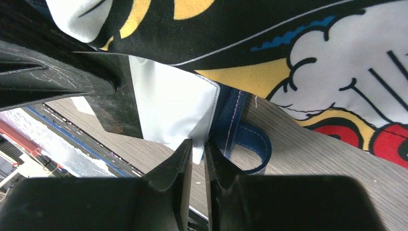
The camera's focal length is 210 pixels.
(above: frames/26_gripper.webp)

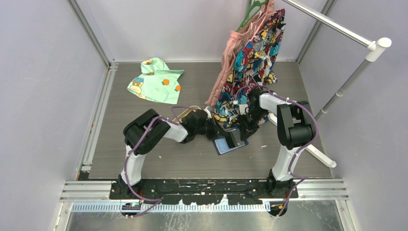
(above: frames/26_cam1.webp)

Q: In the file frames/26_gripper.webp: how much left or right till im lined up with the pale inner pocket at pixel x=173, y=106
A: 0.015m left or so.
